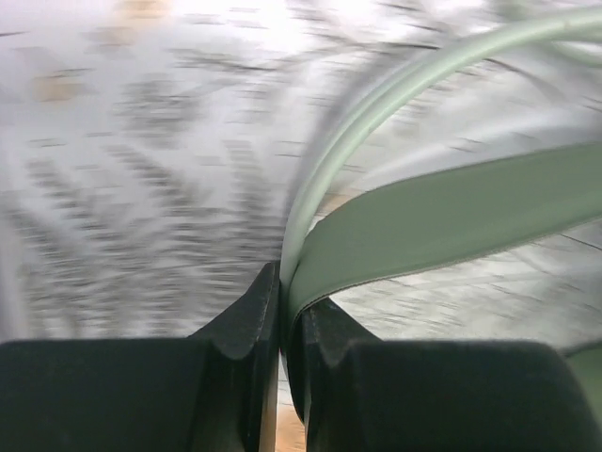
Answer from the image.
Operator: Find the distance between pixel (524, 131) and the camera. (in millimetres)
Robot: 139 mm.
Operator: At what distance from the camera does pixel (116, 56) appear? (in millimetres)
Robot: 122 mm.
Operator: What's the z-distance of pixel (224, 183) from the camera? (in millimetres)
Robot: 139 mm.
